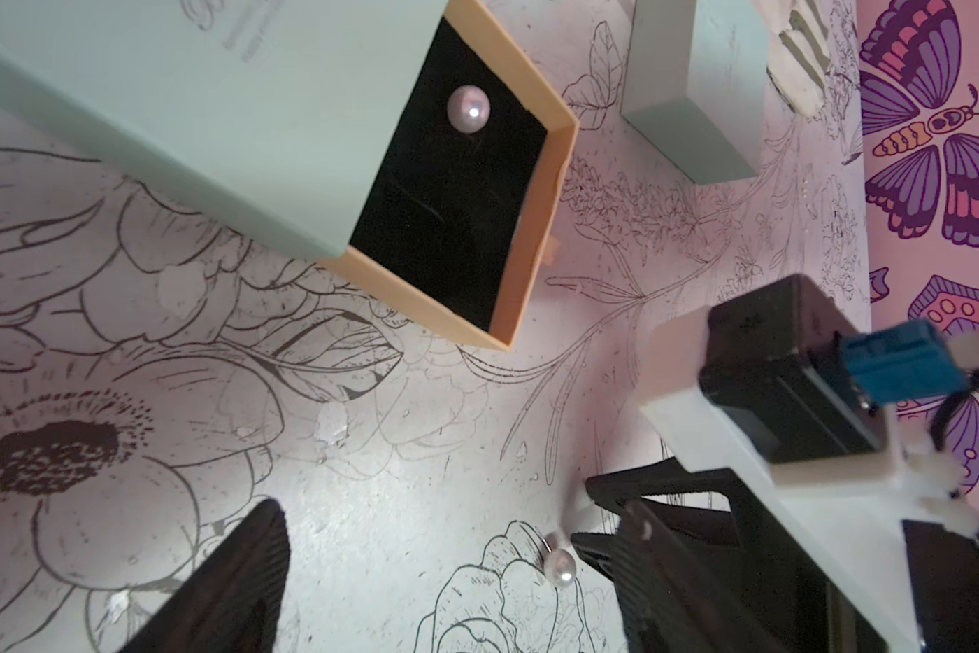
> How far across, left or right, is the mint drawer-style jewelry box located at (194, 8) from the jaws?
left: 52 millimetres
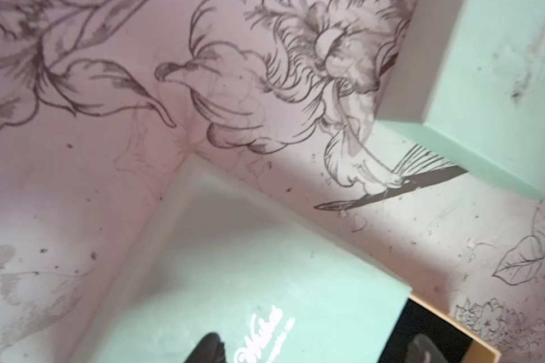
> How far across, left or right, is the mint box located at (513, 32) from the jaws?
right: 81 millimetres
